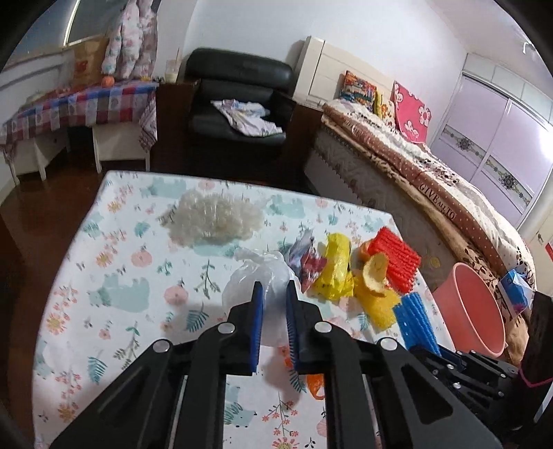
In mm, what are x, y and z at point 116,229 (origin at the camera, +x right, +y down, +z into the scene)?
(-188, -6, 202)

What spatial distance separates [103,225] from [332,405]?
0.276 metres

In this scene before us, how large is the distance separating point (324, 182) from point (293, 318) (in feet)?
3.755

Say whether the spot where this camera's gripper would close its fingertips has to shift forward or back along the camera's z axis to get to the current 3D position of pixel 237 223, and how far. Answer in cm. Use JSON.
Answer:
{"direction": "forward", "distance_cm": 10.1}

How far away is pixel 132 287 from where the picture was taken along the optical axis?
6.57 inches

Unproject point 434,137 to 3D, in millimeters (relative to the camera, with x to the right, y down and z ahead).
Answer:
(2337, -1412, 2224)

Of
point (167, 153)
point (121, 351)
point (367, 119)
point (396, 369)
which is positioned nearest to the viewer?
point (396, 369)

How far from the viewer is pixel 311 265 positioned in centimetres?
21.9

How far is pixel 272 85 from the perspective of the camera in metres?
1.306

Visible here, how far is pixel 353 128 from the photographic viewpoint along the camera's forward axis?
0.971 m

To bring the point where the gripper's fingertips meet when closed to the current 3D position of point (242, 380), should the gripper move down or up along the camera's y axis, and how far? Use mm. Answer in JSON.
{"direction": "down", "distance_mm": 83}

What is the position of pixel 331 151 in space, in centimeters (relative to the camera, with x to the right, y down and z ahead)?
(31.2, -45.8, 108.1)

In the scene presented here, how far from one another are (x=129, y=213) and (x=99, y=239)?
54 millimetres

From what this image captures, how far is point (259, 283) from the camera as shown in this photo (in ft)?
0.394

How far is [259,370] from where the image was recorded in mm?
151

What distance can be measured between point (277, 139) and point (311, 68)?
0.880 metres

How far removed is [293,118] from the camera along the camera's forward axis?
1.046 m

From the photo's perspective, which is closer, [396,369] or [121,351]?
[396,369]

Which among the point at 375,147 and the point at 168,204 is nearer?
the point at 168,204

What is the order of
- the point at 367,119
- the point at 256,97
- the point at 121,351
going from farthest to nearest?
1. the point at 256,97
2. the point at 367,119
3. the point at 121,351

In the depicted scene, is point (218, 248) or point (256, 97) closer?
point (218, 248)

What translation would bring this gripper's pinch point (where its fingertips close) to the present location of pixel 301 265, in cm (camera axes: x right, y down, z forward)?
(2.8, -0.3, 8.4)

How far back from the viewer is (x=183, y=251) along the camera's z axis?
0.710ft

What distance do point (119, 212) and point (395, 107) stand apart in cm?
237.0

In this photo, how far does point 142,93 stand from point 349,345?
3.968 feet

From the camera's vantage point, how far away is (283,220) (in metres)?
0.302

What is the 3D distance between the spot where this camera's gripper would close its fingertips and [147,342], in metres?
0.121
